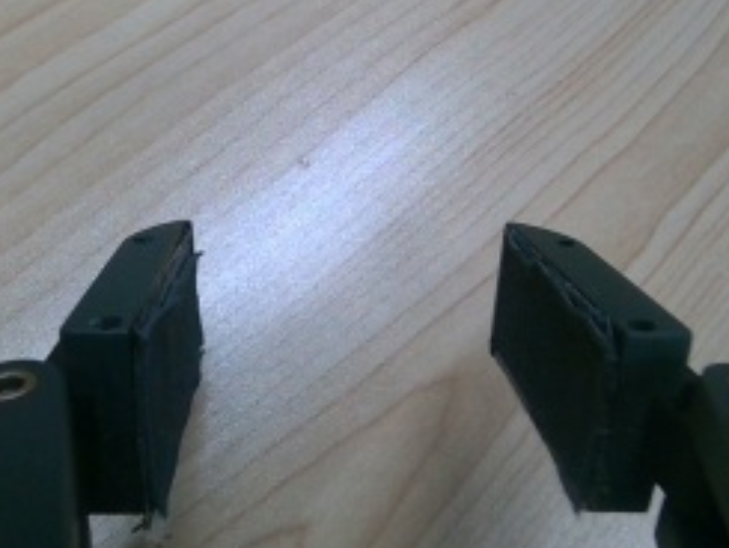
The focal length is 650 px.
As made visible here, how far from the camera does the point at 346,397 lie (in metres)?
0.12

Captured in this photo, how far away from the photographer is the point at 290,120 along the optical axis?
142 mm

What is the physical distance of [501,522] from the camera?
0.12 meters

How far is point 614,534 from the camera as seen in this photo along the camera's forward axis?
122 mm

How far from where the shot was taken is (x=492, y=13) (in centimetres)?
17.0

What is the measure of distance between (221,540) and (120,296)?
0.167 feet

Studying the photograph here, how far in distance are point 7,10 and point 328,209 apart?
8.5 centimetres

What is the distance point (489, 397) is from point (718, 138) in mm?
96

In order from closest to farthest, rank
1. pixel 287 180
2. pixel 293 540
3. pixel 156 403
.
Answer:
pixel 156 403, pixel 293 540, pixel 287 180

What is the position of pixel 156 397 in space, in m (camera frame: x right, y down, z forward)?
(-0.026, 0.015, 0.078)

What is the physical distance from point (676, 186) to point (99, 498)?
144 millimetres

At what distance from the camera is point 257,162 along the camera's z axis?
0.14 metres

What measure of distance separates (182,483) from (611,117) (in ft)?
0.43

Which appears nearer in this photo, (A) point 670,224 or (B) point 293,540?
(B) point 293,540

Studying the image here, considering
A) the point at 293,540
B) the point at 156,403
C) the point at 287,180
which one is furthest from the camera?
the point at 287,180

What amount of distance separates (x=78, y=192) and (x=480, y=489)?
9.6 centimetres

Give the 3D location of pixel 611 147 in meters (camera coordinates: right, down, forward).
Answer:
(0.059, -0.030, 0.161)

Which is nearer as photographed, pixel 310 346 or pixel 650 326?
pixel 650 326

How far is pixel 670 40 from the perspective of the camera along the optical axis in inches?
7.12

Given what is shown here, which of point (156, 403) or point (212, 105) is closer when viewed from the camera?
point (156, 403)

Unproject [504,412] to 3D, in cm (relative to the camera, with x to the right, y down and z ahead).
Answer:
(2.7, 2.7, 12.7)

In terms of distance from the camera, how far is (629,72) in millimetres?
172

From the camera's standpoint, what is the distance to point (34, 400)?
6.6cm
